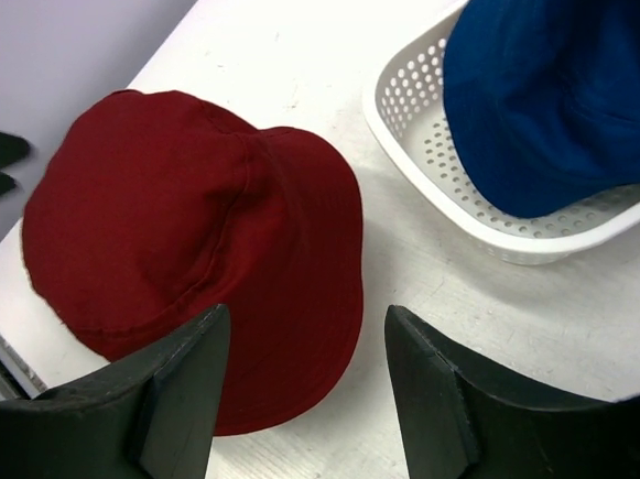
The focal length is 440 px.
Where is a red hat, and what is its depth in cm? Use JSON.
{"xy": [171, 209], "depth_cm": 20.3}
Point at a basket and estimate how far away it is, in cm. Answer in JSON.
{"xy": [403, 110], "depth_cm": 41.9}
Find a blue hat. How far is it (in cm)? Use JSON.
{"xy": [553, 72], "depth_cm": 25.2}
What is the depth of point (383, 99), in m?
0.39
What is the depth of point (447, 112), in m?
0.36
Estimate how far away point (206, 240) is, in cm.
20.6
